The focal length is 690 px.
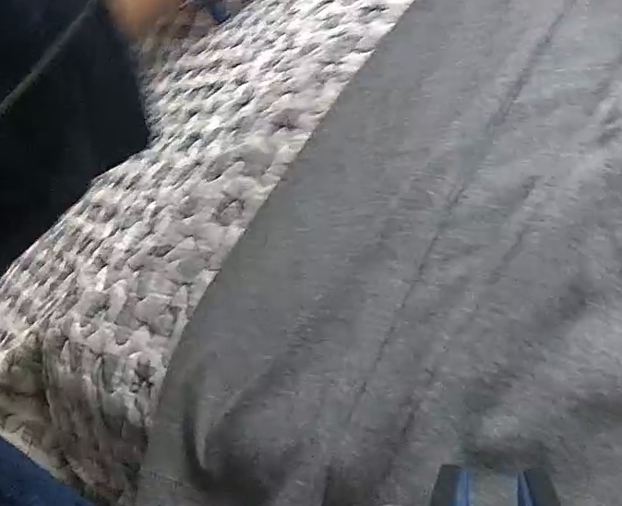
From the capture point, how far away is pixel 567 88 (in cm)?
26.6

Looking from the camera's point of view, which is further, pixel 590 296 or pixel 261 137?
pixel 261 137

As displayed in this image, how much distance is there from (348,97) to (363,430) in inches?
7.79

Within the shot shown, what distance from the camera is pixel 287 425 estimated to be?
0.240 meters

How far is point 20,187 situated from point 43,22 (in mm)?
63

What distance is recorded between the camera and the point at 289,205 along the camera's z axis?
325 millimetres

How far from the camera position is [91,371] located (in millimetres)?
369

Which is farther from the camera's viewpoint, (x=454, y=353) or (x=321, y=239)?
(x=321, y=239)

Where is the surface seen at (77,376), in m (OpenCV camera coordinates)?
(-0.138, 0.067, 0.381)

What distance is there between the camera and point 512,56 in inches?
11.77

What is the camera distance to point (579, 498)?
16.0cm

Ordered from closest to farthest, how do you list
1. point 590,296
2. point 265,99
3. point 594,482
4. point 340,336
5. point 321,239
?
point 594,482 < point 590,296 < point 340,336 < point 321,239 < point 265,99

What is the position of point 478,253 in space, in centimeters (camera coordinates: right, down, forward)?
(5.8, 0.0, 23.6)

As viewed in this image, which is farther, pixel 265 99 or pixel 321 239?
pixel 265 99

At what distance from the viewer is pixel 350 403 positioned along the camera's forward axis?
0.752 ft

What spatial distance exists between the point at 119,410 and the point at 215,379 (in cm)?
9.4

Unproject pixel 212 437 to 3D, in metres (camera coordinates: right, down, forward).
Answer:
(-0.041, 0.071, 0.264)

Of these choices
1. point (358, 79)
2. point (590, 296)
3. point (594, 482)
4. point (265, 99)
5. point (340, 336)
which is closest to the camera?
point (594, 482)

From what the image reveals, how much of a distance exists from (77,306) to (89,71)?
0.200 metres

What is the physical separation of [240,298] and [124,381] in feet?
0.295

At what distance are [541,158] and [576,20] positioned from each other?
0.095m

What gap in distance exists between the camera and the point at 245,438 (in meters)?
0.251

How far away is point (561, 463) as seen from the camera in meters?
0.169
